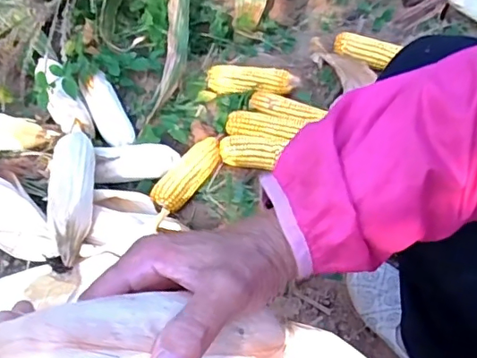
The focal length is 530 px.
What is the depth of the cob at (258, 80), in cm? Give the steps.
Edge pixels: (205, 80), (298, 79)
Real span ≈ 16.5 cm
Span in pixels = √((298 - 205)² + (80 - 79)²) = 93 px
Depth = focal length · real span / span in pixels = 530 · 16.5 / 93 = 94.0 cm
